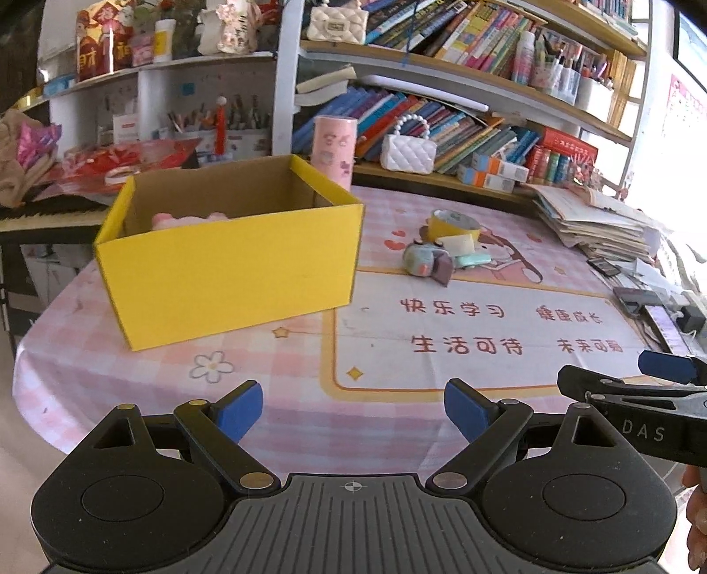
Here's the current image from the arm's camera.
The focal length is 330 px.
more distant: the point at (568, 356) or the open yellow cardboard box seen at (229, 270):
the point at (568, 356)
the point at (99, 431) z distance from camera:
6.7 cm
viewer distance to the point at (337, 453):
26.5 cm
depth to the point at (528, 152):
72.5 cm
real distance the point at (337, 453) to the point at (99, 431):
22.6 cm
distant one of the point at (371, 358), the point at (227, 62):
the point at (227, 62)
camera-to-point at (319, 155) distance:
57.1 cm
